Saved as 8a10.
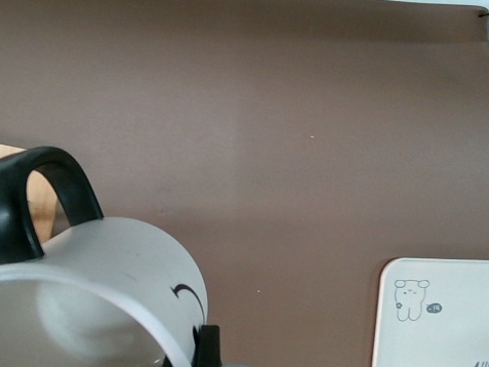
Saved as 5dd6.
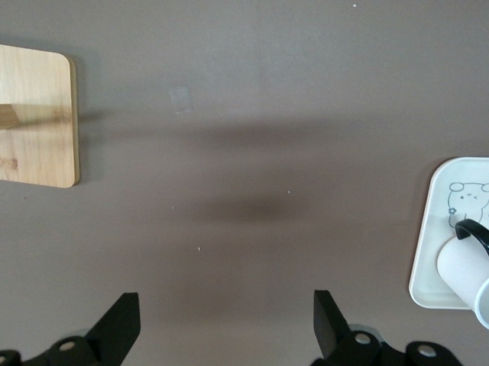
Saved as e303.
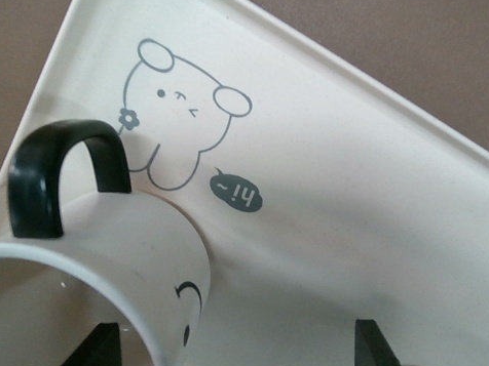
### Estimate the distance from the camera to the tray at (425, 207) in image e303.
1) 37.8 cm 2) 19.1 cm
2

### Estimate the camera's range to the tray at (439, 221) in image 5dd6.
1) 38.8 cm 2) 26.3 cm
1

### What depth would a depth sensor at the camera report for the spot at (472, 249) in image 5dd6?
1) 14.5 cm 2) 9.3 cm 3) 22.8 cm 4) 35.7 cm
4

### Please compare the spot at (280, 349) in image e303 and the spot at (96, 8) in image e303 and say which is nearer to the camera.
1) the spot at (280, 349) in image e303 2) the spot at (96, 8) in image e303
2

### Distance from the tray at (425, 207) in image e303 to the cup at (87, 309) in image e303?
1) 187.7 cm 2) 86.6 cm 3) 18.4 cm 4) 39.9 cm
3

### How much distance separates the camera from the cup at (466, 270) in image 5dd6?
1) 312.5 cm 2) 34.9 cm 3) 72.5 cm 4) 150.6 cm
2

